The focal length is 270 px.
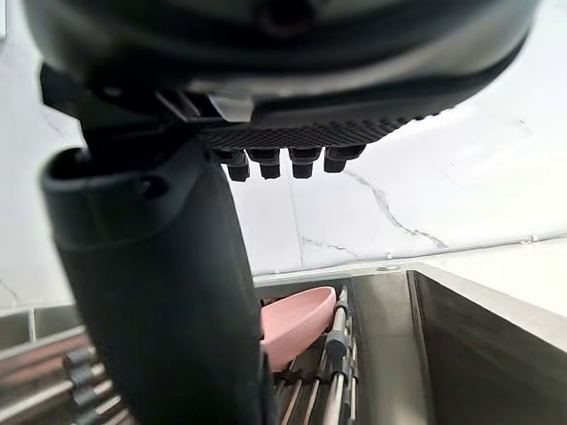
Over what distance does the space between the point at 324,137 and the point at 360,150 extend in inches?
1.28

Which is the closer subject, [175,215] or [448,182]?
[175,215]

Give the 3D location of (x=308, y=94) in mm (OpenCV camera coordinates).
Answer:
(4, -27, 59)

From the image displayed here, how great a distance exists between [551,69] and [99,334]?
65.8 centimetres

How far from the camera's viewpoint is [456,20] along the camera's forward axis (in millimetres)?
46

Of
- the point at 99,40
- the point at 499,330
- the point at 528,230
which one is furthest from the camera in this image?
the point at 528,230

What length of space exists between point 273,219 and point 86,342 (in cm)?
33.3

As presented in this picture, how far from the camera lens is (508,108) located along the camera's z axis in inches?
17.25

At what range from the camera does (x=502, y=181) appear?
0.431 metres

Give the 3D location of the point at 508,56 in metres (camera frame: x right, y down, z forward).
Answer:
(0.046, -0.034, 0.055)

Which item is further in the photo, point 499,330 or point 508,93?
point 508,93

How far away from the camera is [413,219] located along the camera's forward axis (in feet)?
1.504

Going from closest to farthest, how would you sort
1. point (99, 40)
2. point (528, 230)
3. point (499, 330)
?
point (99, 40)
point (499, 330)
point (528, 230)

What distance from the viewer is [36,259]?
62.6cm

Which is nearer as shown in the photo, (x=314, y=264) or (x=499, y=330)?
(x=499, y=330)

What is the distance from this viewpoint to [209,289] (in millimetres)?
61

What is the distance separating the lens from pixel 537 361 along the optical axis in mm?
106

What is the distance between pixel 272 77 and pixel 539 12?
663 millimetres

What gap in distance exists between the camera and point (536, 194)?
1.372ft

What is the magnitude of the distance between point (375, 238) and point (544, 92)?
1.186 ft

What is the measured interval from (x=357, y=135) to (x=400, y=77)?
25 mm

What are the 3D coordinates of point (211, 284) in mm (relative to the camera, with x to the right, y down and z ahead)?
(-18, 16, 61)

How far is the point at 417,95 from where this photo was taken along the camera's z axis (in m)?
0.058
